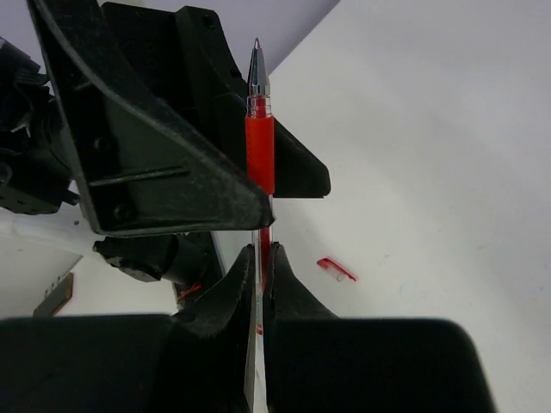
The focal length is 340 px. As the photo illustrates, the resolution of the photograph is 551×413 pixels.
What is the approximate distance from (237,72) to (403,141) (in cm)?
26.0

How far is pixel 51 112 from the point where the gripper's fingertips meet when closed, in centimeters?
15.7

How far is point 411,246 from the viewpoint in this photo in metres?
0.32

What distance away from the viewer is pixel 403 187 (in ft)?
1.16

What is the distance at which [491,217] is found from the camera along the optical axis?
0.944ft

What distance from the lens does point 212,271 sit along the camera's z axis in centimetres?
47.6

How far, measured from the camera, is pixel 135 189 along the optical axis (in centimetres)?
14.7

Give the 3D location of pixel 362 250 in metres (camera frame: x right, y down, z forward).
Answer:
(0.088, 0.043, 0.352)

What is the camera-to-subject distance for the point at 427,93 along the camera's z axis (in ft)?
1.26

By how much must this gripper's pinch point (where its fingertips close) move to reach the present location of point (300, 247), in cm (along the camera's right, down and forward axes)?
(3.2, 2.6, 25.6)

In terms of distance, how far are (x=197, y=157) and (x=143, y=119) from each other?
2.6 centimetres

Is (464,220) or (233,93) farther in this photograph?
(464,220)

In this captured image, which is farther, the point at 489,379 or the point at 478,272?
the point at 478,272

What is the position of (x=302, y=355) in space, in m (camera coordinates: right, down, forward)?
(0.002, 0.014, 0.031)

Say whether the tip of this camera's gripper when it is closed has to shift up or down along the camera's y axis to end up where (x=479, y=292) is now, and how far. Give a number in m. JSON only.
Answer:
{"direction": "down", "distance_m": 0.047}

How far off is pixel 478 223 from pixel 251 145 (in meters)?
0.25

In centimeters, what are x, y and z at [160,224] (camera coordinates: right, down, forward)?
(-4.8, 0.7, 13.9)

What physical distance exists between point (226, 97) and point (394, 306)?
24.0 centimetres

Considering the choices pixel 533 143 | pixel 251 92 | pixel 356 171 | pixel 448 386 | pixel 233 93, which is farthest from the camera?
pixel 356 171

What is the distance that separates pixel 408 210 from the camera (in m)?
0.34

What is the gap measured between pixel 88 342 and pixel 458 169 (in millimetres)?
352

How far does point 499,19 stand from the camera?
36.5cm

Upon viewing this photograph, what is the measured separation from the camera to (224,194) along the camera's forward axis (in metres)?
0.12

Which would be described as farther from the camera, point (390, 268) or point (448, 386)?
point (390, 268)

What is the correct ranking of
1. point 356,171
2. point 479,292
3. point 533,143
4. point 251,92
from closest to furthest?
point 251,92 → point 479,292 → point 533,143 → point 356,171

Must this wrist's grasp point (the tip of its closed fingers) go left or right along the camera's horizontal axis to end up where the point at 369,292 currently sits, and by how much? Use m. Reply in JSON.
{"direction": "right", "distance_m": 0.094}

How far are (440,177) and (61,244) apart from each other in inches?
16.57
